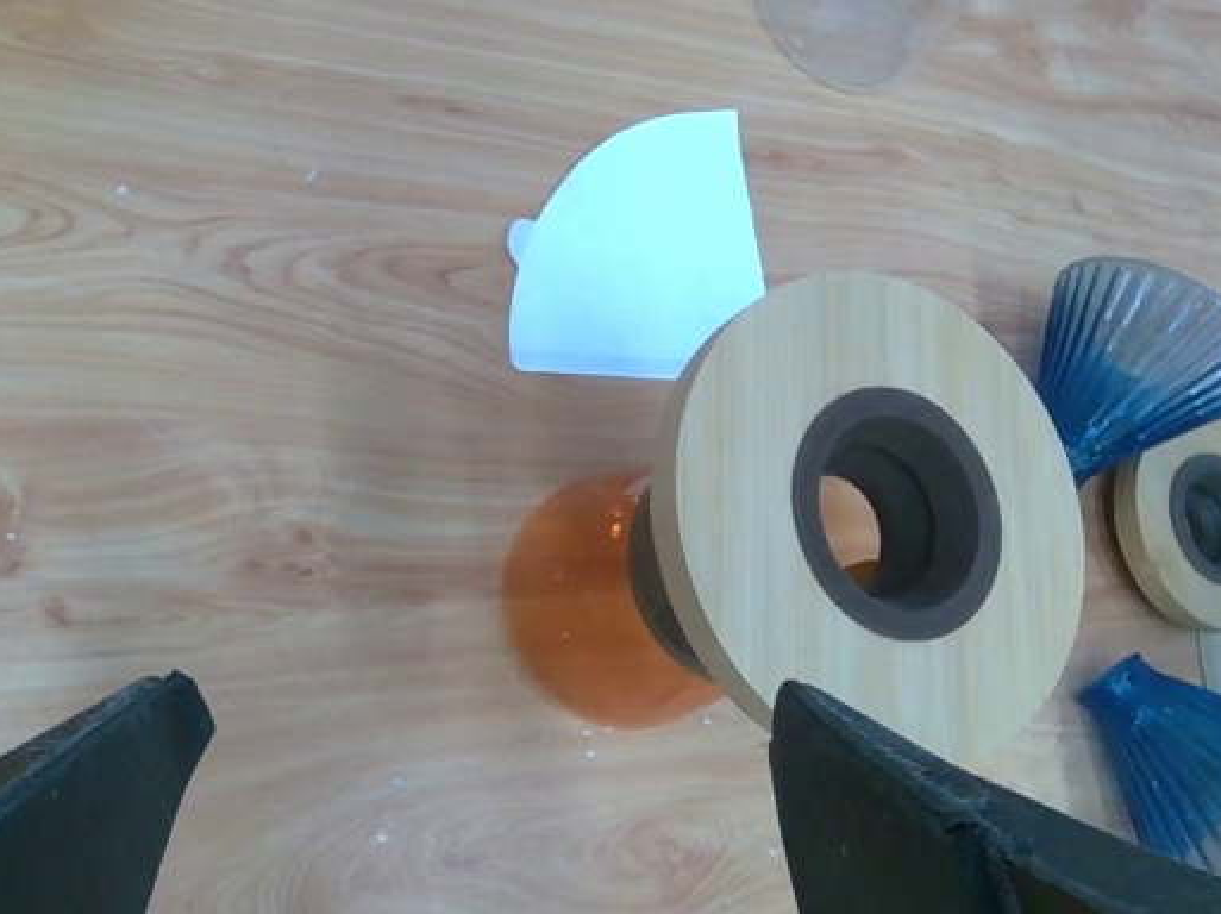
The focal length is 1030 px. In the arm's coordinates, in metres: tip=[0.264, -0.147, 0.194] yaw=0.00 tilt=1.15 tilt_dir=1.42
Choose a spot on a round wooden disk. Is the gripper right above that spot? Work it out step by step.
Round wooden disk: at (936, 643)
Where the gripper would land: (276, 762)
Error right in the image: about 0.129 m
Error up in the image: about 0.024 m
Image right, in the arm's axes = (cos(yaw), sin(yaw)) = (cos(0.00), sin(0.00)) = (1.000, 0.000)
Image up, in the arm's axes = (-sin(yaw), cos(yaw)) = (0.000, 1.000)
Move = error right * image right + error up * image up = 0.129 * (1.000, 0.000) + 0.024 * (0.000, 1.000) = (0.129, 0.024) m
New position = tip + move = (0.264, -0.147) + (0.129, 0.024) = (0.393, -0.123) m
Distance to move = sqrt(0.129^2 + 0.024^2) = 0.131 m
Lined up (within 0.02 m)? 0.131 >= 0.02, so no
